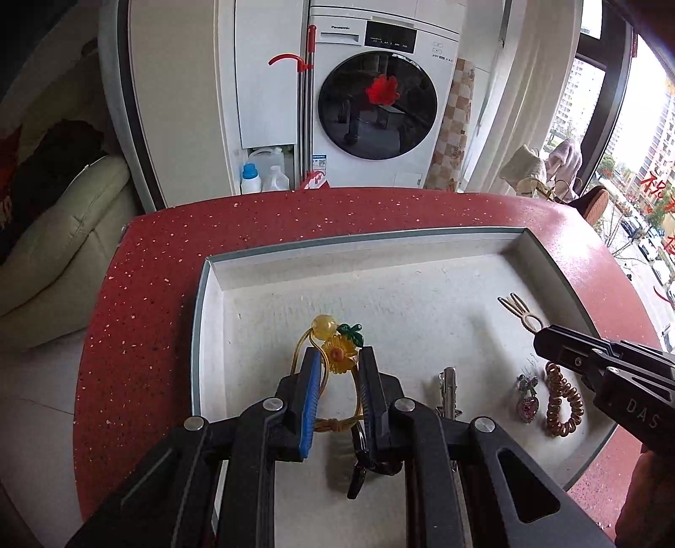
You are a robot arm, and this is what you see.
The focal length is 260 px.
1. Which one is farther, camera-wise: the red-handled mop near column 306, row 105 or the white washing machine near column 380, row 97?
white washing machine
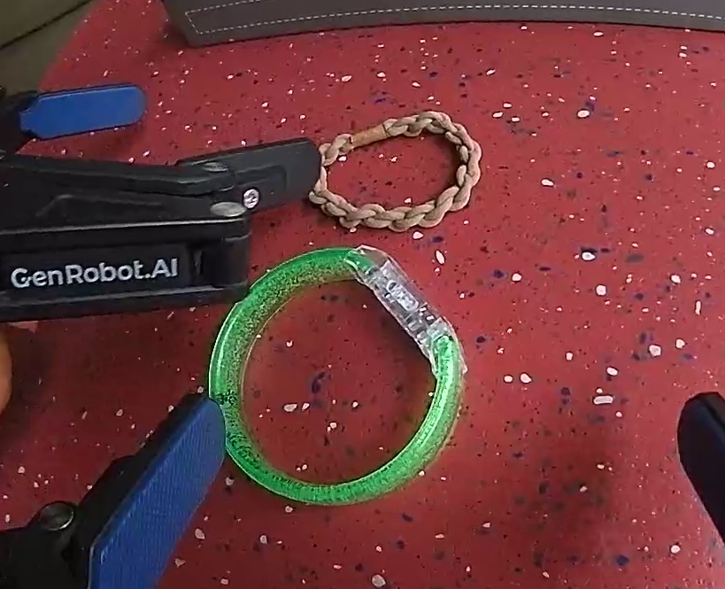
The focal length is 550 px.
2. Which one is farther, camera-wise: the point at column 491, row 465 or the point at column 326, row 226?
point at column 326, row 226
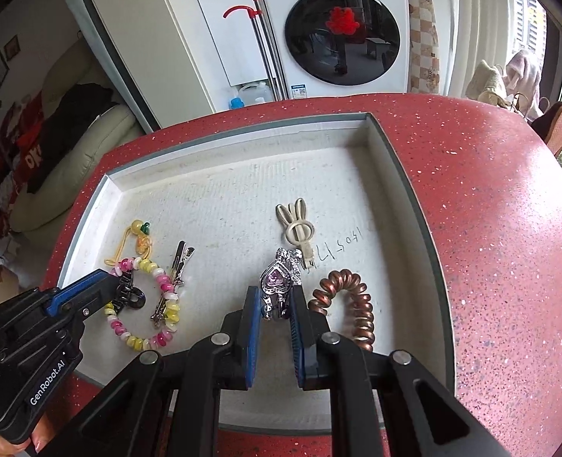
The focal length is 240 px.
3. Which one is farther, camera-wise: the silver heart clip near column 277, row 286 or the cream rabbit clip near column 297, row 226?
cream rabbit clip
